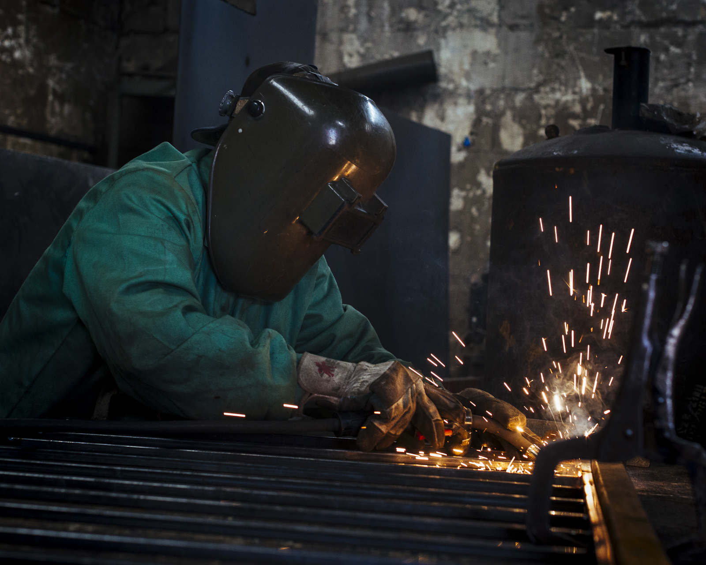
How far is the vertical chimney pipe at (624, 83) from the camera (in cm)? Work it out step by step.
Edges: (628, 46), (625, 129)
Real span ≈ 36.1 cm
Span in pixels = sqrt((628 - 625)^2 + (129 - 46)^2) = 83 px
Focal length ≈ 630 px
Distance = focal length * real span / span in pixels = 630 * 36.1 / 83 = 274.0 cm
